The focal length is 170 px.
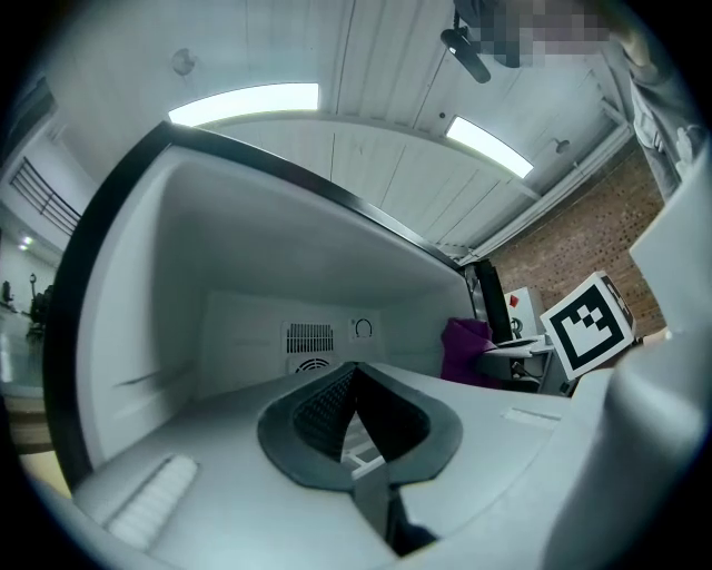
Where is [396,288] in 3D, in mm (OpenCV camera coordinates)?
(68, 11, 265)

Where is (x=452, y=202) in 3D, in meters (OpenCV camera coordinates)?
(1.438, -1.172, 2.132)

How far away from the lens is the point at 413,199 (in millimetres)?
2137

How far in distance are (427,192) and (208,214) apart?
8.147 ft

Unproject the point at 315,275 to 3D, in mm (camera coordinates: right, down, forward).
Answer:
(-45, -7, 194)

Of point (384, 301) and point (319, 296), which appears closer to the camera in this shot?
point (319, 296)

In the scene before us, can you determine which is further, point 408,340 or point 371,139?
point 371,139

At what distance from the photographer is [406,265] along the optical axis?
0.613 feet

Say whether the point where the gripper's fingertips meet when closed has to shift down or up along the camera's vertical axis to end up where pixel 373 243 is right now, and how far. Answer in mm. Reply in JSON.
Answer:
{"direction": "up", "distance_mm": 87}

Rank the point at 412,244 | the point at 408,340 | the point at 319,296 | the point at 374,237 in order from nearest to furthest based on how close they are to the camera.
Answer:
the point at 374,237 < the point at 412,244 < the point at 319,296 < the point at 408,340

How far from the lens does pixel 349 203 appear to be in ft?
0.377

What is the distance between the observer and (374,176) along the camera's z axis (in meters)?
1.777

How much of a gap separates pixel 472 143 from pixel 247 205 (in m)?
1.768

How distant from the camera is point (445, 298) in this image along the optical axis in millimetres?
285

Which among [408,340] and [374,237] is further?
[408,340]

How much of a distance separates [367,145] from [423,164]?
26.64 inches

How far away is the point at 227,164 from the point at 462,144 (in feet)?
5.704

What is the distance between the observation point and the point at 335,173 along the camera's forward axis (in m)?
1.709

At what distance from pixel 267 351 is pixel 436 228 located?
3.185m

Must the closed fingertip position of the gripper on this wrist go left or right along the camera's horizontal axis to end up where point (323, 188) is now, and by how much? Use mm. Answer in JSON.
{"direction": "left", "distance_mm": 28}

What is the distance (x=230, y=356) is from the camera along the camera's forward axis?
19.5 centimetres

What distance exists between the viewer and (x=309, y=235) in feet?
0.407

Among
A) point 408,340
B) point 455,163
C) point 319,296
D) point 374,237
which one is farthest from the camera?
point 455,163

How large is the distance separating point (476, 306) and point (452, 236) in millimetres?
3328

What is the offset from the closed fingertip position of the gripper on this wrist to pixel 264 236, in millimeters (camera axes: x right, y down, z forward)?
(-76, -88, 7)

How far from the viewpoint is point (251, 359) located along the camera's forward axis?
0.213m

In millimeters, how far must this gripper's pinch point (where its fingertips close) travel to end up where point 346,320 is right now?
232
